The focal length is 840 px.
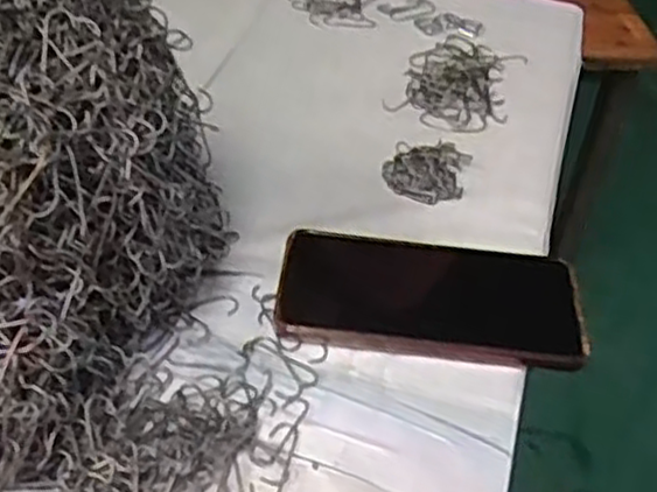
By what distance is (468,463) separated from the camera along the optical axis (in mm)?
412

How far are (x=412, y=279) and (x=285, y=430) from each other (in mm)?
118

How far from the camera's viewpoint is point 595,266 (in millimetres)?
1587

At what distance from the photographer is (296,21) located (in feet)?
2.282

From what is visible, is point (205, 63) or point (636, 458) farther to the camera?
point (636, 458)

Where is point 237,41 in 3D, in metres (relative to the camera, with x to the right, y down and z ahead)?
(-0.075, -0.168, 0.683)

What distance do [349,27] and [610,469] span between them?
957 mm

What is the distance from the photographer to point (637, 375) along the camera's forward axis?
148.4 cm

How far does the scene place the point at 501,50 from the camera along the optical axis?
673mm

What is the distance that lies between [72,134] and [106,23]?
61 millimetres

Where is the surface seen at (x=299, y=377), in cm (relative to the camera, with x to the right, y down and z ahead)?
(-1.5, 6.9, 43.8)

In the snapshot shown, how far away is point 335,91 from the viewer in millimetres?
612

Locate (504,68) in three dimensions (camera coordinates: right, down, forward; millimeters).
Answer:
(137, -139, 656)

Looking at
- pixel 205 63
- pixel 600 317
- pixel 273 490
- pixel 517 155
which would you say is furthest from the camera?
pixel 600 317

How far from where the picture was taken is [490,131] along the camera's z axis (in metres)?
0.603

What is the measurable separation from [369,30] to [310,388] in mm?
359

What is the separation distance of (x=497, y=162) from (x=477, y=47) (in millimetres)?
145

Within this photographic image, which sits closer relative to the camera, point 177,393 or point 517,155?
point 177,393

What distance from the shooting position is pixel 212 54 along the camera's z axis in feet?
2.188

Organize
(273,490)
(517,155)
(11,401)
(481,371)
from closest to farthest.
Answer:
(11,401) < (273,490) < (481,371) < (517,155)

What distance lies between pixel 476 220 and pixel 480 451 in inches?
6.49

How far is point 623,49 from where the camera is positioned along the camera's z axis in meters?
1.035

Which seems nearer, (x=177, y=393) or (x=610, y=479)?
(x=177, y=393)
